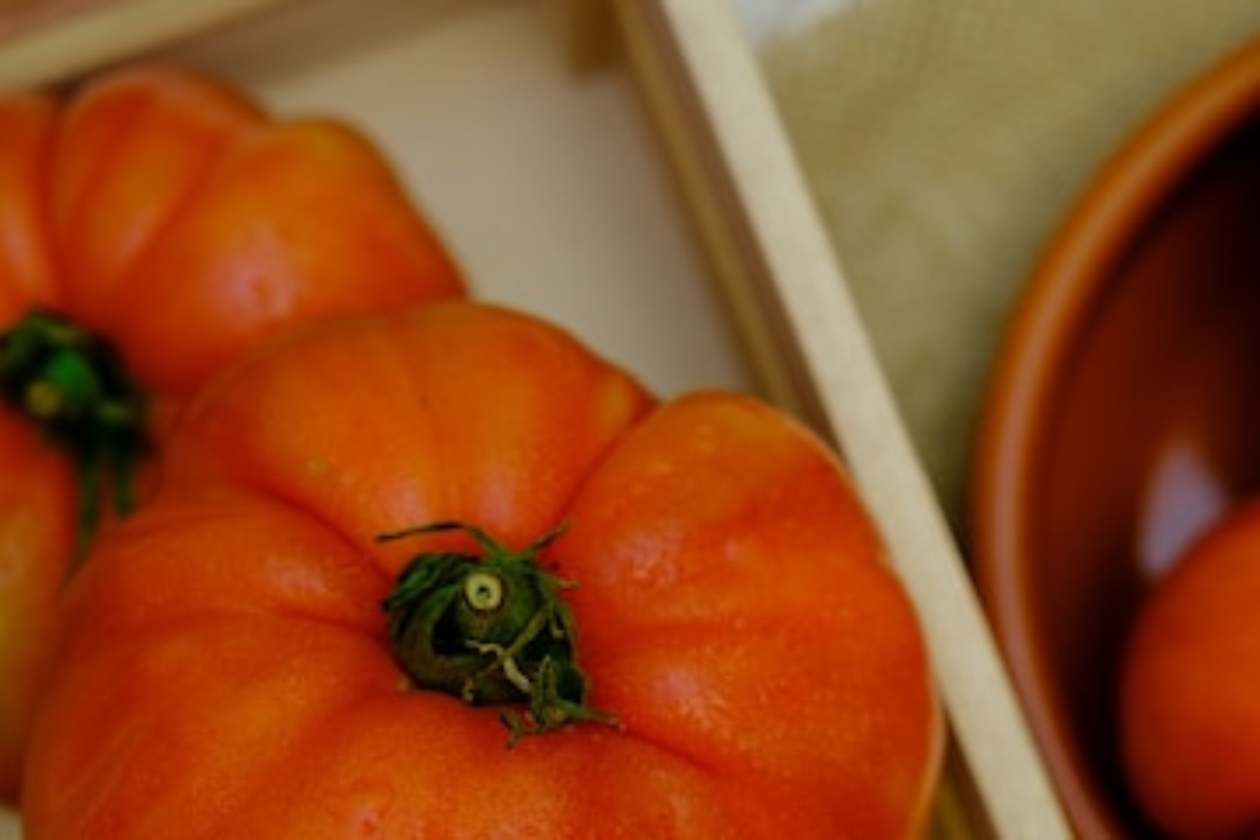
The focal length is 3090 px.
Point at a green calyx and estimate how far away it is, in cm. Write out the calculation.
Pixel: (78, 407)
Opposite edges: (29, 313), (127, 512)
Size in pixels = sqrt((127 - 29)^2 + (512 - 313)^2) = 222 px
Real size: about 2.5 cm
Distance = focal length * real size / size in pixels = 3090 * 2.5 / 222 = 34.8 cm
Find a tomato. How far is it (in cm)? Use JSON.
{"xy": [470, 768], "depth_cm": 28.4}
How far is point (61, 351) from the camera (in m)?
0.351
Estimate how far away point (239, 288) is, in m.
0.356
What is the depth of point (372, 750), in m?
0.285
